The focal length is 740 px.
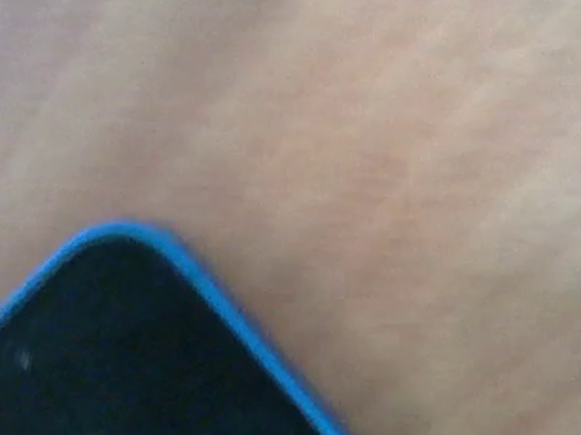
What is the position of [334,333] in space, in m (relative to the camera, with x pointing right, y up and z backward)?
(0.006, -0.016, -0.105)

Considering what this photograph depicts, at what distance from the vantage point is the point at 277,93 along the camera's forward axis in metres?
0.106

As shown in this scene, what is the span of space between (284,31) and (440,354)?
4.9 cm

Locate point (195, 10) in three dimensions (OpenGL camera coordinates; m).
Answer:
(-0.014, 0.030, -0.107)

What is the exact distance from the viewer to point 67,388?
10.9cm

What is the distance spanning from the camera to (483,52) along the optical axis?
0.102 m

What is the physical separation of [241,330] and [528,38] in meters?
0.054

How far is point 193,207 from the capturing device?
0.355 ft

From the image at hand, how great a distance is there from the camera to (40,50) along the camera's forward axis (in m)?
0.111

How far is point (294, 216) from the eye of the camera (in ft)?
0.347

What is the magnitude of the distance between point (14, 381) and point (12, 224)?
0.025m

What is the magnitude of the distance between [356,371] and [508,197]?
3.1cm

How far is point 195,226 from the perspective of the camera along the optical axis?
0.108m

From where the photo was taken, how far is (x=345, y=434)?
0.105m

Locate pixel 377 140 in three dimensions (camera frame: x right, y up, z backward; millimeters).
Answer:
(11, 10, -104)

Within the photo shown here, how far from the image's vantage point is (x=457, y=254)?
103mm

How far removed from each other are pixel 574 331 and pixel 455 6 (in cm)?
4.5
